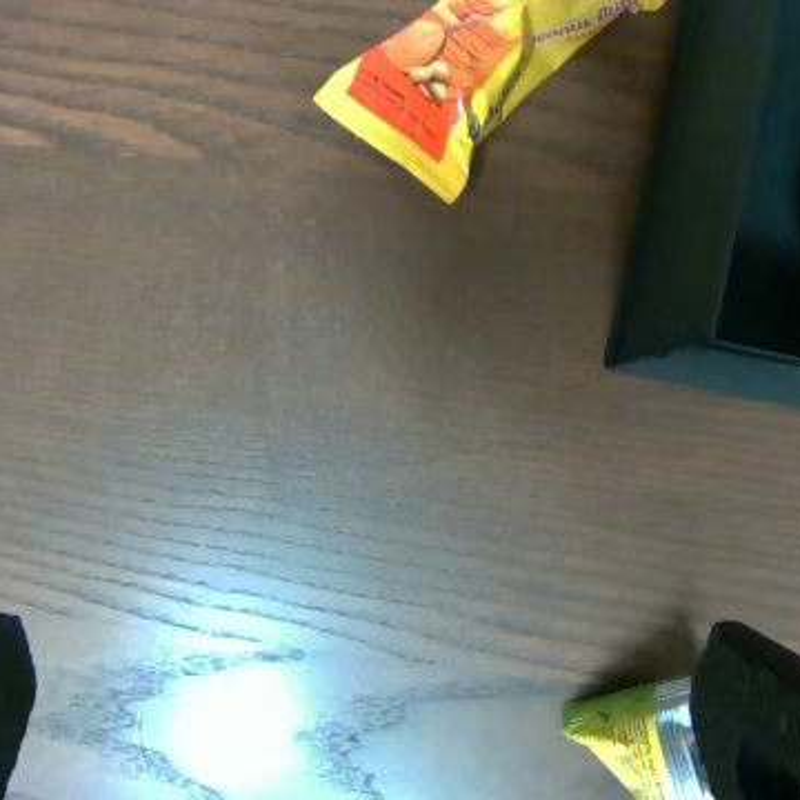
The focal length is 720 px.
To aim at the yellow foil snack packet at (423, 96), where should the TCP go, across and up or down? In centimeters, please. It needs 2.3 cm to the right and 5.7 cm up.
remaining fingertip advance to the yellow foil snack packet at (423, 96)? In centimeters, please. About 19.8 cm.
